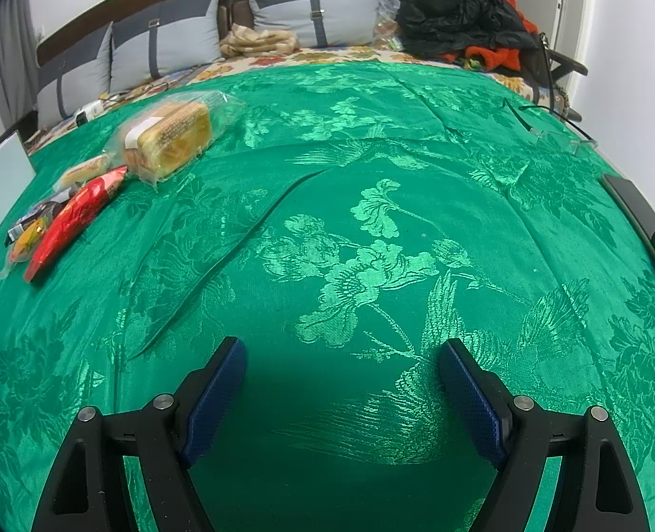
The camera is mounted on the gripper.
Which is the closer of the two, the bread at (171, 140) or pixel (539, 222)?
Pixel (539, 222)
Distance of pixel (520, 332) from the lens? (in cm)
11.3 centimeters
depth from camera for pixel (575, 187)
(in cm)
18.7 centimeters
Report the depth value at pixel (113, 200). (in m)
0.197 meters
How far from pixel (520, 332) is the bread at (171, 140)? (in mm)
260 millimeters
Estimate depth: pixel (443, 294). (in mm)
130 millimeters
